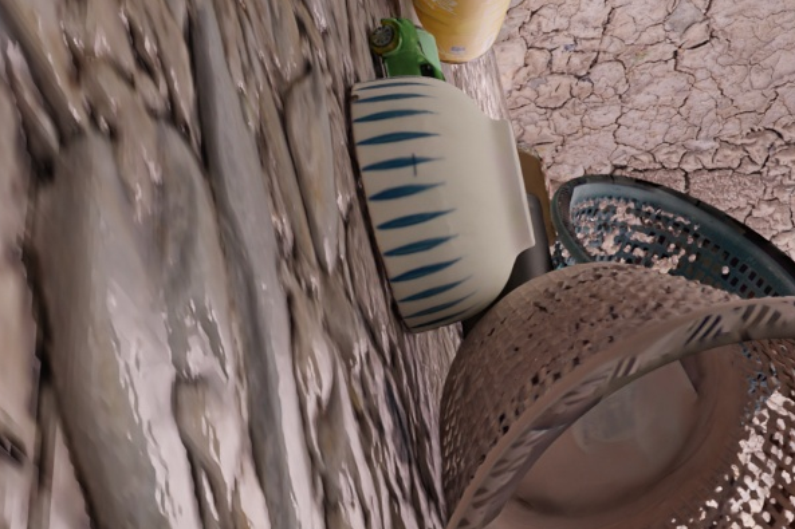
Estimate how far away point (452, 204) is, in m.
0.528
